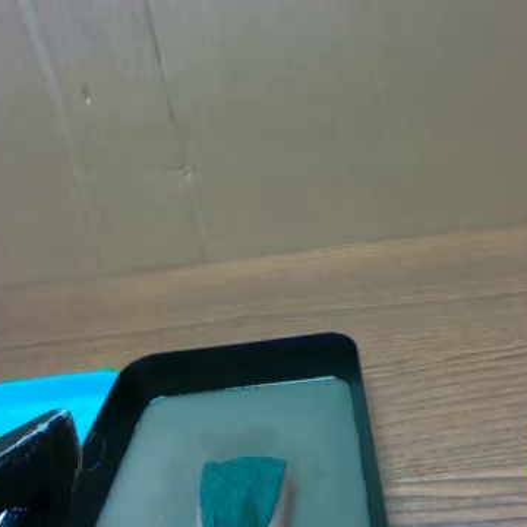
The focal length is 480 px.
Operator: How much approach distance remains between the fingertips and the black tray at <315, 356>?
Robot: 24.2 centimeters
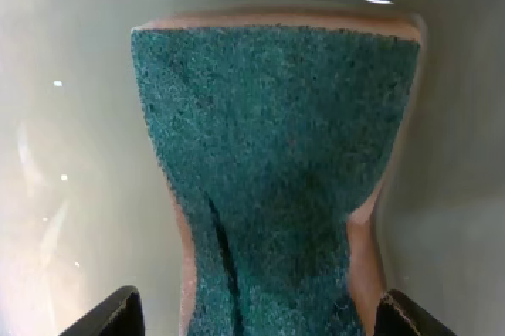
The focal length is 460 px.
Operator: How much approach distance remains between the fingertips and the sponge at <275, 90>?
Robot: 0.6 centimeters
